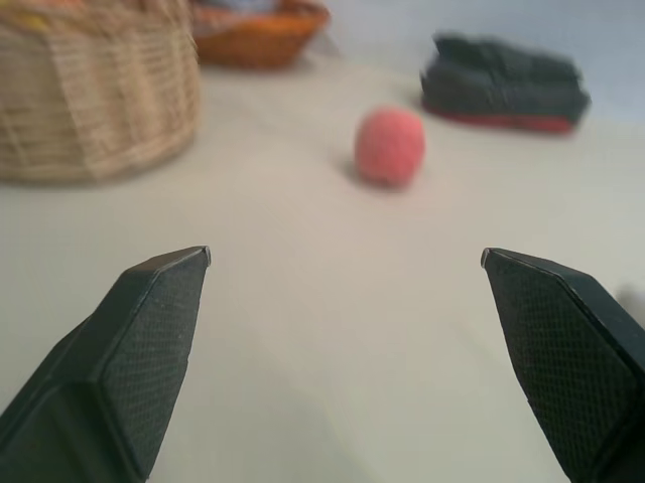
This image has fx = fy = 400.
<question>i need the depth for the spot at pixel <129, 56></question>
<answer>I'd estimate 23.5 cm.</answer>
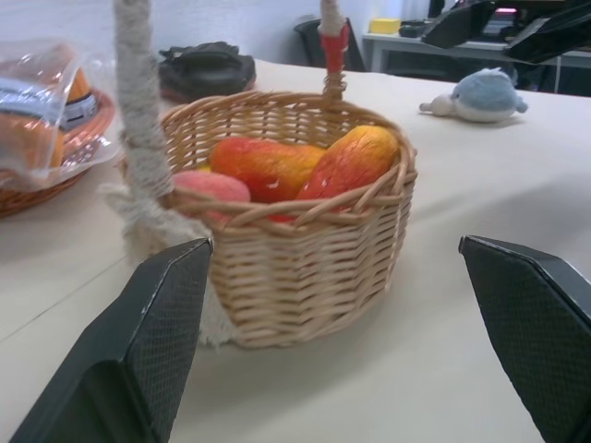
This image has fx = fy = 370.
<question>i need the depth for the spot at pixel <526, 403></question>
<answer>I'd estimate 7.4 cm.</answer>
